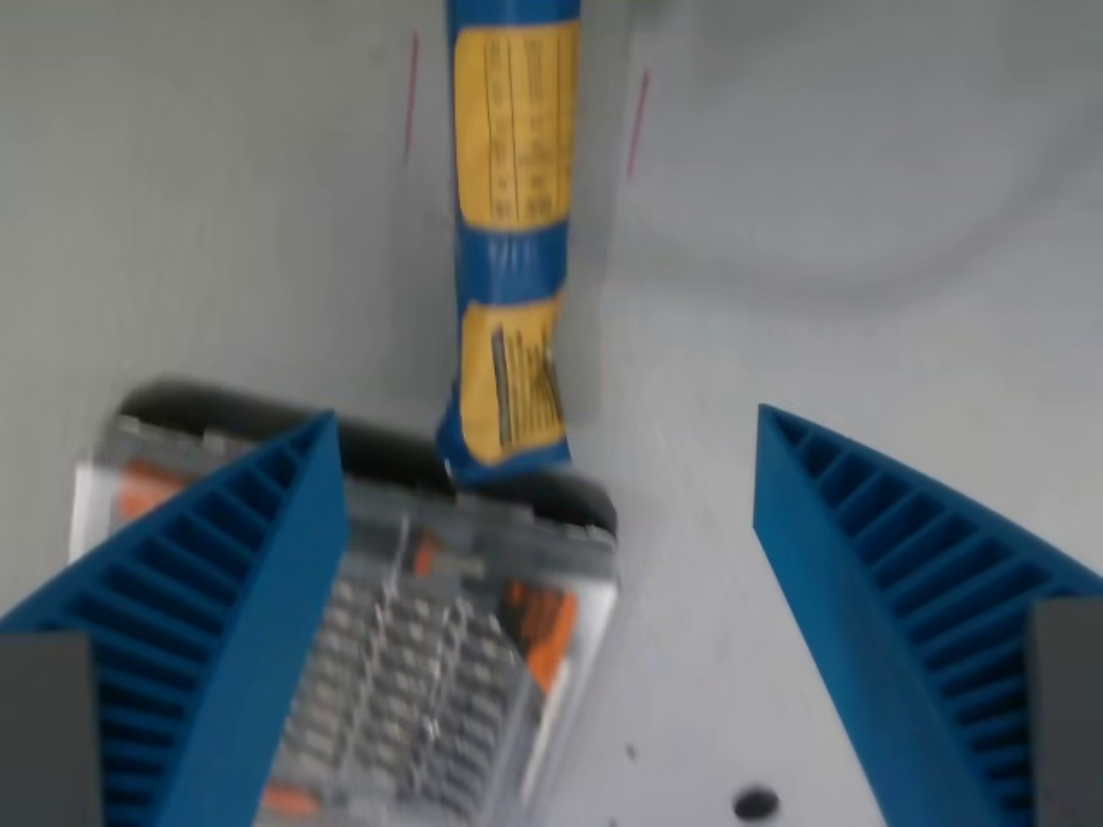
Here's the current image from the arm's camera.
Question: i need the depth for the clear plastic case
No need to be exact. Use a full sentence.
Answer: Along the camera's viewing axis, the clear plastic case is 35 centimeters out.

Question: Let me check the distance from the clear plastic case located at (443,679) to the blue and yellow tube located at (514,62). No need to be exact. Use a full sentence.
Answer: Measured in 3D, the distance from the clear plastic case located at (443,679) to the blue and yellow tube located at (514,62) is 20 centimeters.

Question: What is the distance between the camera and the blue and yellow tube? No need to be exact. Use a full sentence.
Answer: The range from the camera to the blue and yellow tube is 26 centimeters.

